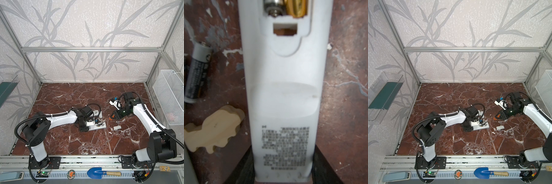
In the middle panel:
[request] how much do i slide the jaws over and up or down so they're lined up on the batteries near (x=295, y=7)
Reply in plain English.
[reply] Relative to where the gripper currently aims, the batteries near (x=295, y=7) lie 0.7 cm right and 10.0 cm up.
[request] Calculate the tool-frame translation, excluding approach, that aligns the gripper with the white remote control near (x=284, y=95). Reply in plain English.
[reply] The planar move that aligns the end effector with the white remote control near (x=284, y=95) is 0.1 cm right and 5.8 cm up.
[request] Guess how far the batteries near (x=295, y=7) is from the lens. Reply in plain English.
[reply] In this image, the depth of the batteries near (x=295, y=7) is roughly 5.2 cm.
